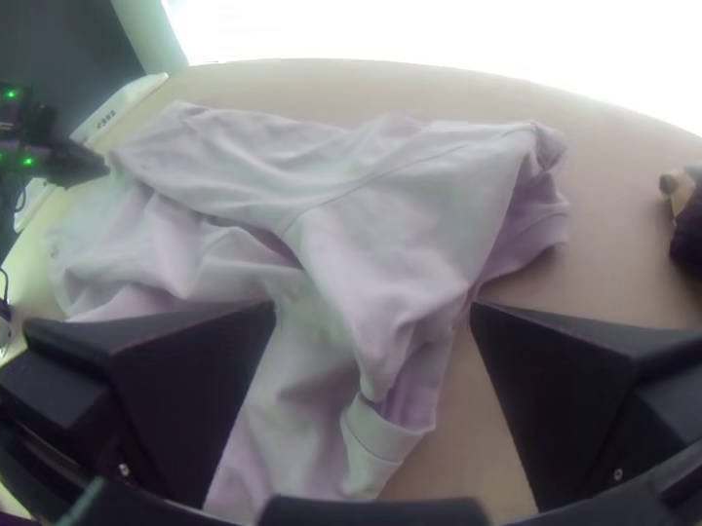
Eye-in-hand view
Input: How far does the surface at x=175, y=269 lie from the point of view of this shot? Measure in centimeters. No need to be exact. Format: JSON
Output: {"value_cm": 23}
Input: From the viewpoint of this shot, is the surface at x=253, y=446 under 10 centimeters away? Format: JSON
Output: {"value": false}
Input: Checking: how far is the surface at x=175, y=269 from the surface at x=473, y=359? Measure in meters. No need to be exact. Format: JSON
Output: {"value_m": 0.22}
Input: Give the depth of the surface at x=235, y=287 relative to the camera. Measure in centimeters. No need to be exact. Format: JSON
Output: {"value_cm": 21}
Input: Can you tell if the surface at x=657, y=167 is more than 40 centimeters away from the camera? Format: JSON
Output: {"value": false}
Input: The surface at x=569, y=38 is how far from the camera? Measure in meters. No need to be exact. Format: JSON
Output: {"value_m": 0.36}
